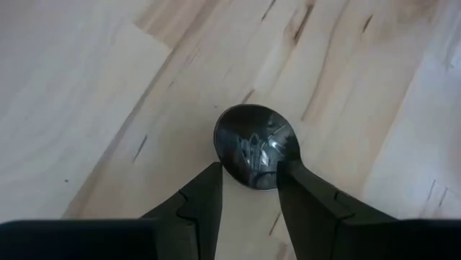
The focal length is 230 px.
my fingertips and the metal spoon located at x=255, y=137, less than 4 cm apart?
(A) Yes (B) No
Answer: (A)
